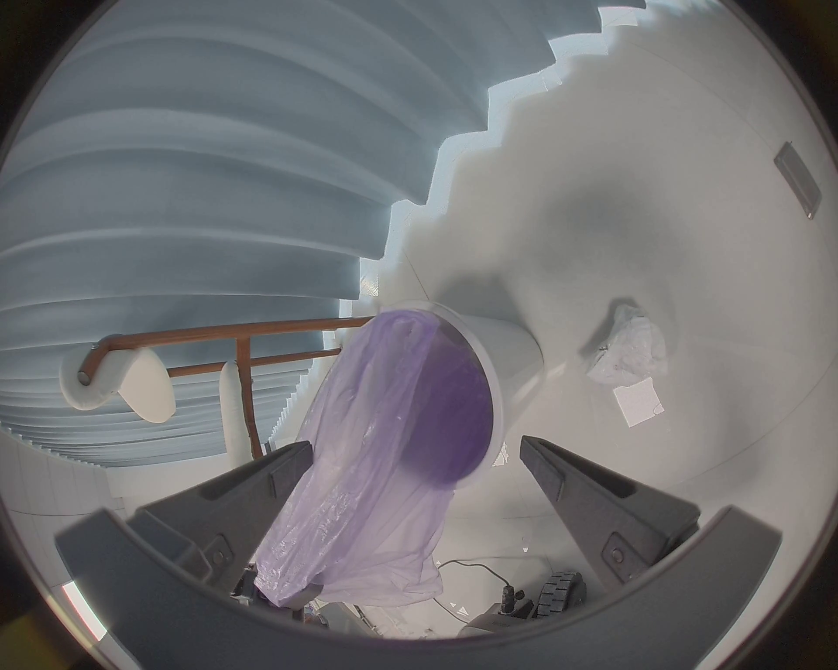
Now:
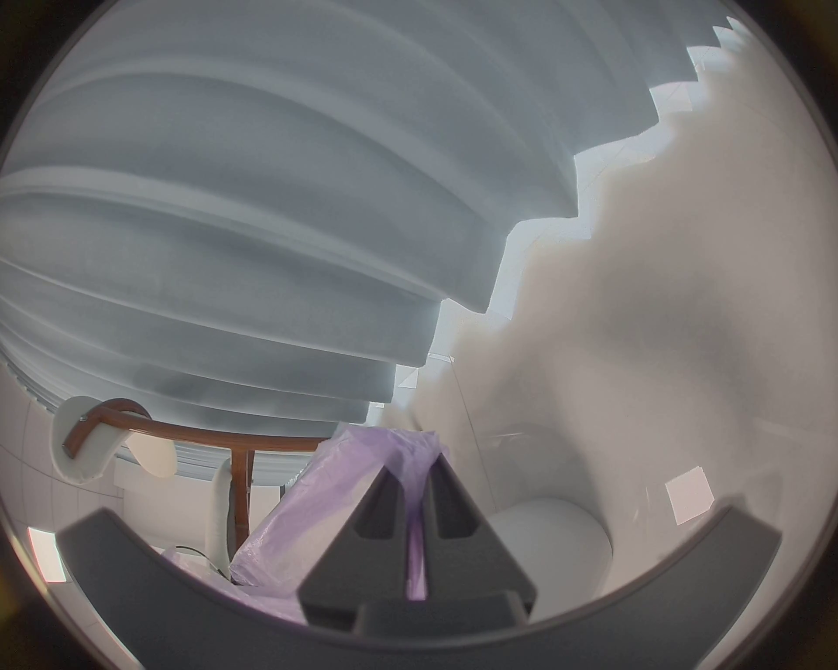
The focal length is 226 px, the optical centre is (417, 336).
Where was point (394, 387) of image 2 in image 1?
[359, 283]
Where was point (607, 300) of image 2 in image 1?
[509, 182]
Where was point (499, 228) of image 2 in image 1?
[432, 142]
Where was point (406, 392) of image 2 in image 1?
[370, 287]
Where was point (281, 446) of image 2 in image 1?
[279, 327]
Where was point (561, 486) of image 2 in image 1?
[494, 310]
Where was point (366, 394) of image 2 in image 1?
[337, 293]
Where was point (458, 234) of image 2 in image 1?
[401, 146]
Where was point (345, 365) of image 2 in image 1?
[317, 268]
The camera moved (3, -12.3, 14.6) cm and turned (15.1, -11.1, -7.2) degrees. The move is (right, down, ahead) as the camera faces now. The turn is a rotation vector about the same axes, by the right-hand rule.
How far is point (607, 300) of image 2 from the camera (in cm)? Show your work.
Match in image 1: (509, 182)
Lens distortion: too large to triangulate
Depth ≈ 24.6 cm
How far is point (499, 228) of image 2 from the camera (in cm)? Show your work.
Match in image 1: (432, 142)
Lens distortion: too large to triangulate
Depth ≈ 35.4 cm
